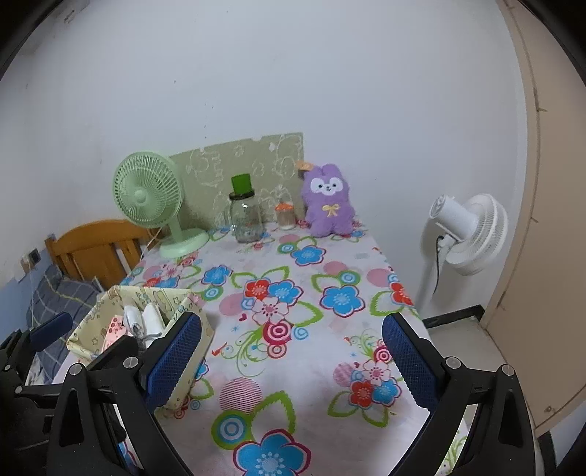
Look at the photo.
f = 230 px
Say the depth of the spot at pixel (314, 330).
Around 33.8 centimetres
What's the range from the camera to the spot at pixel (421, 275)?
Around 87.1 centimetres
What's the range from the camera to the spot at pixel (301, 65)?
Around 50.5 centimetres
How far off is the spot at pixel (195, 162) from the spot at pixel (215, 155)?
Around 7.7 centimetres
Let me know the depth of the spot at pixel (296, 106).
Around 57.5 centimetres
